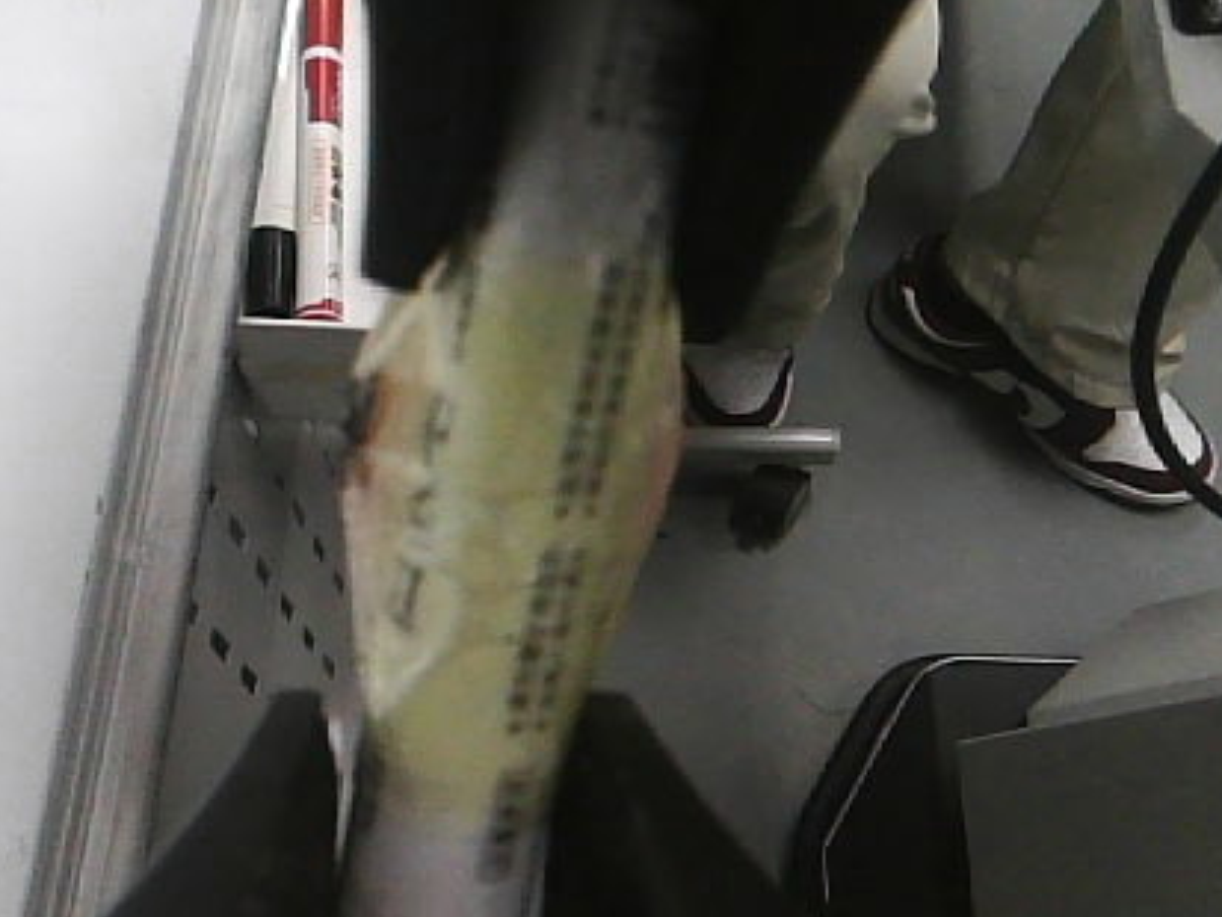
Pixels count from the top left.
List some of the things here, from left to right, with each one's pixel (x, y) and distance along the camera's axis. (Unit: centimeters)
- black sneaker: [702, 409]; 115.8 cm
- black sneaker: [918, 312]; 114.5 cm

